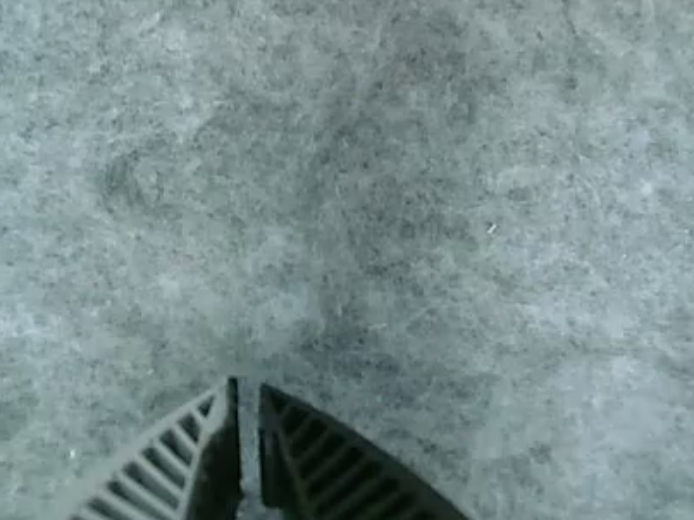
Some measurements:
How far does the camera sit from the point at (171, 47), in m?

Roughly 0.181 m from the viewpoint.

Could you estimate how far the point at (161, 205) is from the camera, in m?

That's 0.171 m.

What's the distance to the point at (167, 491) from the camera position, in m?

0.105 m.

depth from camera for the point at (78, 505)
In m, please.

Roughly 0.099 m from the viewpoint.

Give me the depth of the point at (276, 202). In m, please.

I'd say 0.175 m.

